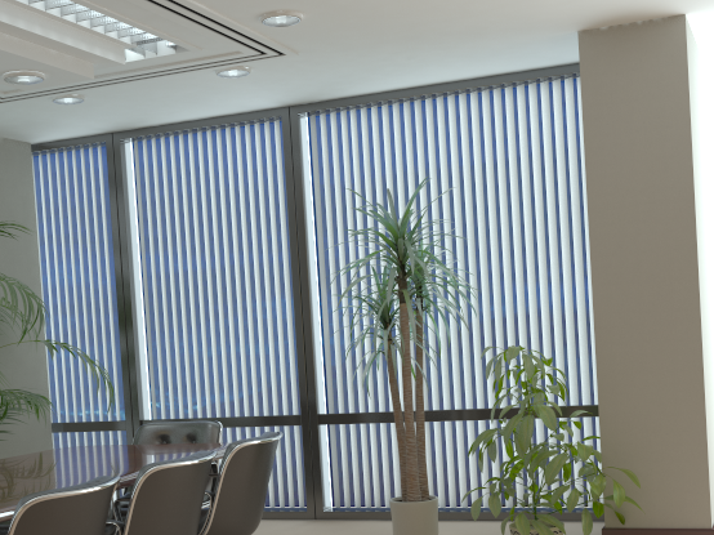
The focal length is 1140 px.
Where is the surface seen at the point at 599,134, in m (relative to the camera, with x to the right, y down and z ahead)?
(1.41, -0.76, 6.77)

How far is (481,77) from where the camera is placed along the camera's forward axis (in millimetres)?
7915

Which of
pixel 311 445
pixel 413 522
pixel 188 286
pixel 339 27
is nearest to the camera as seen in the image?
pixel 339 27

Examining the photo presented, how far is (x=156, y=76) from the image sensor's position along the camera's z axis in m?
7.16

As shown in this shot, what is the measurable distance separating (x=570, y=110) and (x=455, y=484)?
2701mm

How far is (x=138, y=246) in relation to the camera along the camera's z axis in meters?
9.03

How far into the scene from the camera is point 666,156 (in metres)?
6.64

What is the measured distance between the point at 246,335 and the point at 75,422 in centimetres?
166

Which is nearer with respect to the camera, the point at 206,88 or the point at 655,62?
the point at 655,62

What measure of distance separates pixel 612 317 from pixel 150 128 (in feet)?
13.1

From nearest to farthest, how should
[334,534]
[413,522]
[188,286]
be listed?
[413,522], [334,534], [188,286]

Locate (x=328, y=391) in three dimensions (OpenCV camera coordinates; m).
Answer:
(-0.22, 0.92, 8.39)

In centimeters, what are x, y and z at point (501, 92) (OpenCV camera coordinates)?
(100, -120, 801)

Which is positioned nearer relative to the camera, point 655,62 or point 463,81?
point 655,62

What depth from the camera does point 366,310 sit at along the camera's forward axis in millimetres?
7471

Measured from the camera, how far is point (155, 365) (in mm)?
8950

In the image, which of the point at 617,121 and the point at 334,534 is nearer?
the point at 617,121

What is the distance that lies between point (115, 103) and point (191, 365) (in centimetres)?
213

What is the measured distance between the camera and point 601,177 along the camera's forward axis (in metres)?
6.76

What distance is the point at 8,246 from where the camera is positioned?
28.8ft

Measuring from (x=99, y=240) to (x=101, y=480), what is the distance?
494 centimetres

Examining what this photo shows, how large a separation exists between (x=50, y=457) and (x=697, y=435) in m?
3.76

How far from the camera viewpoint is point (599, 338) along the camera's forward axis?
6.73m
